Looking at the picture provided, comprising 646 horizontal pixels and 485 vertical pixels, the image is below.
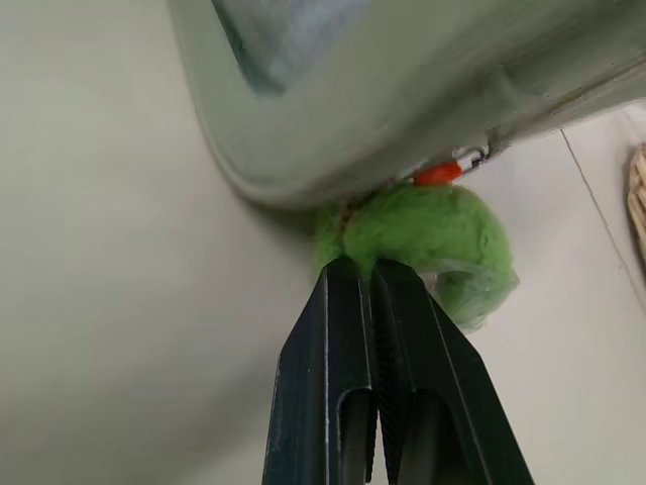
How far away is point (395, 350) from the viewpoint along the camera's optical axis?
0.217 ft

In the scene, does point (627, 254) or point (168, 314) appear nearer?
point (168, 314)

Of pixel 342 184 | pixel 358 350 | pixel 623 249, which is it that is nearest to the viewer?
pixel 358 350

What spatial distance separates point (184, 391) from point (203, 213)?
41mm

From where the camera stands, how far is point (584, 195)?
0.26 metres

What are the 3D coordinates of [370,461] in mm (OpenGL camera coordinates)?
(9, -36, -65)

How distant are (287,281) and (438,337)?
0.159 feet

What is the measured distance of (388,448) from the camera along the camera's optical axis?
2.68 inches

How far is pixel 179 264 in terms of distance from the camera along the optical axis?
9.3cm

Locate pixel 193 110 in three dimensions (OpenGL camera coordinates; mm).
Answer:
(-33, 35, -105)

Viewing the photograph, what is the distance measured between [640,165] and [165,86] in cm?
34.8

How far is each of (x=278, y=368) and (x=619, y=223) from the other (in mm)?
313

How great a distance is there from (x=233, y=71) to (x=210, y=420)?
0.09 meters

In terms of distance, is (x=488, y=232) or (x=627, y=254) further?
(x=627, y=254)

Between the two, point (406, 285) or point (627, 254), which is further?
point (627, 254)

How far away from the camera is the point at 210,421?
3.41 inches

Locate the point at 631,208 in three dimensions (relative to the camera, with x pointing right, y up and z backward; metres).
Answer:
(0.237, 0.025, -0.297)

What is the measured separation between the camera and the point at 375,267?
0.277ft

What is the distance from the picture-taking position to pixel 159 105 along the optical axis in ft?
0.33

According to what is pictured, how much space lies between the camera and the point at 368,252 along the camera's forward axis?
88mm

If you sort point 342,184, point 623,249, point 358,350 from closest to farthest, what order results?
point 358,350
point 342,184
point 623,249

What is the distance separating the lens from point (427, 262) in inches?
3.51
